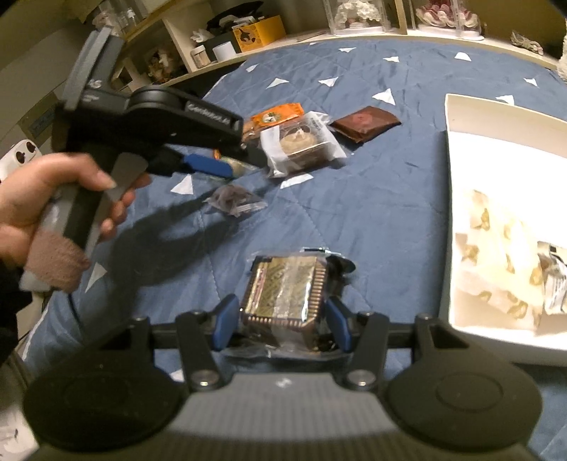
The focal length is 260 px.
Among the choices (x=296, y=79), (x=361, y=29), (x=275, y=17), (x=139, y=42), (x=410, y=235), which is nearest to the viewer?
(x=410, y=235)

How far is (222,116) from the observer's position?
16.4 centimetres

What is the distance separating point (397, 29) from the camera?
445mm

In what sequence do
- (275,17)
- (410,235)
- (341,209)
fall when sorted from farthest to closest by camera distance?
1. (275,17)
2. (341,209)
3. (410,235)

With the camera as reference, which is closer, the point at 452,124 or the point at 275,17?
the point at 452,124

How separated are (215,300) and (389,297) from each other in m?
0.139

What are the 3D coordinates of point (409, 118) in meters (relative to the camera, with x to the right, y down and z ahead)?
(0.165, -0.159, 0.288)

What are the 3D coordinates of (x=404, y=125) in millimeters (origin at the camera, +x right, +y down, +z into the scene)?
(153, -147, 286)

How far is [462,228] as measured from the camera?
147 mm

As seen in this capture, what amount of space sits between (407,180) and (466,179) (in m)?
0.065

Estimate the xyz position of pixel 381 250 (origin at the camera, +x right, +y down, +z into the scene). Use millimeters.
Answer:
(81, 8, 206)

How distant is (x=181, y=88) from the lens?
869 mm

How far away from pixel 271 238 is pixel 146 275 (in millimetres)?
138

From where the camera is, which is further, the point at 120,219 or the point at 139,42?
the point at 139,42

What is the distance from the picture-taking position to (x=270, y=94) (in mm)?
403

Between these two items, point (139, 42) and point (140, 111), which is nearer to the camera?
point (140, 111)

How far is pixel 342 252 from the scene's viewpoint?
0.215m

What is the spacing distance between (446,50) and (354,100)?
12.25 inches

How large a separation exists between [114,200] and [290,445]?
0.597 ft

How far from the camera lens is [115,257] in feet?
0.905

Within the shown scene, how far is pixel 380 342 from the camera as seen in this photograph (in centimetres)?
7.3

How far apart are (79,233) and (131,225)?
0.187 metres

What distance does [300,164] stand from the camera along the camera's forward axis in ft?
0.891
